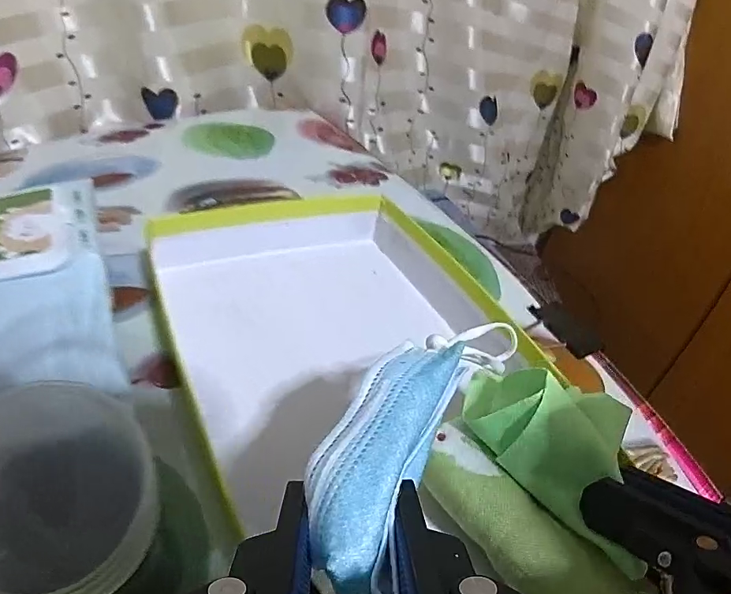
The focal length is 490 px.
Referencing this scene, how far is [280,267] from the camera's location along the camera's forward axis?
284 millimetres

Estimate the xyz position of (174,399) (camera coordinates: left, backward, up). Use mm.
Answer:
(84, -199, -43)

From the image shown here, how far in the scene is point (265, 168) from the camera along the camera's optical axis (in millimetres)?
396

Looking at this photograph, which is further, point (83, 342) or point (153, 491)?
point (83, 342)

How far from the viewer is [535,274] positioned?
2.437 ft

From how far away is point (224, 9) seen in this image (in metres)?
0.465

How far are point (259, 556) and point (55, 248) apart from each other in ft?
0.482

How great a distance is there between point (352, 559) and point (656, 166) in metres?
0.932

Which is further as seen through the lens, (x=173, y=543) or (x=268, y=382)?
(x=268, y=382)

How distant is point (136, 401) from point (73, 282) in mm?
63

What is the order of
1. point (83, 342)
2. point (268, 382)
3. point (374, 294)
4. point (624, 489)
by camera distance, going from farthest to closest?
point (374, 294) → point (268, 382) → point (83, 342) → point (624, 489)

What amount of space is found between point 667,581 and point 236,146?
44.7 centimetres

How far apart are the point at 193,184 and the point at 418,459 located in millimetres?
310

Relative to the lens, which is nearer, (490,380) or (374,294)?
(490,380)

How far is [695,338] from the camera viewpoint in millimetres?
767

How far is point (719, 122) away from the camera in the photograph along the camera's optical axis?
2.140ft

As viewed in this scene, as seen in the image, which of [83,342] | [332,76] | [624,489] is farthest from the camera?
[332,76]

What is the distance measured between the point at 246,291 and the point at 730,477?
0.965m

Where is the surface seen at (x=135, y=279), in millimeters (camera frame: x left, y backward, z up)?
(131, -258, 13)

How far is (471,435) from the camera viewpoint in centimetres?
16.8

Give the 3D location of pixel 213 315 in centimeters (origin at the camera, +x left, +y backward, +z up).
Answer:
(7.8, -24.2, -0.9)

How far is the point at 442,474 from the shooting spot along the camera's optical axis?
6.18 inches

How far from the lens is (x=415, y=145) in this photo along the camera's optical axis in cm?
71.8
